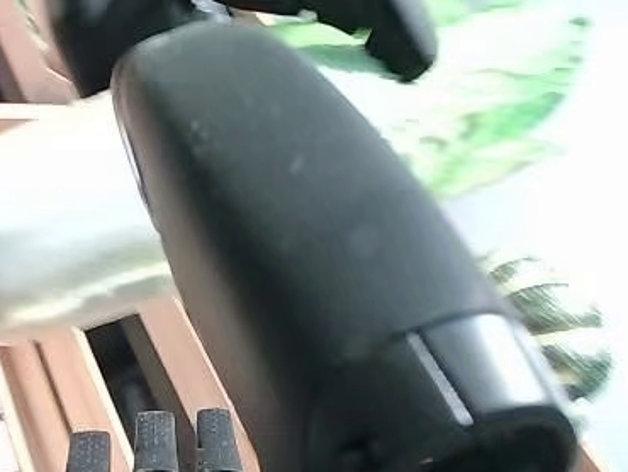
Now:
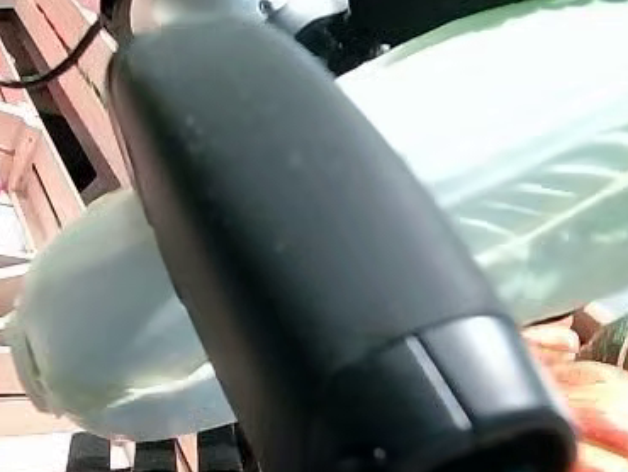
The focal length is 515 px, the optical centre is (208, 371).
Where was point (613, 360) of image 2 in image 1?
hidden
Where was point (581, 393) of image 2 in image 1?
hidden
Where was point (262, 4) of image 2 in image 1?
out of view
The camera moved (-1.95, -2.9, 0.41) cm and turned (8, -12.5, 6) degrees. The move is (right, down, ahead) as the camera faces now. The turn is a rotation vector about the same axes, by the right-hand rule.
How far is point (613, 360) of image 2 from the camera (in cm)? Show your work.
Match in image 1: hidden, so can't triangulate
Depth by eye ≈ 48.6 cm
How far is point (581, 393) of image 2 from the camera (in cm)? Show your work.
Match in image 1: hidden, so can't triangulate
Depth by eye ≈ 38.4 cm
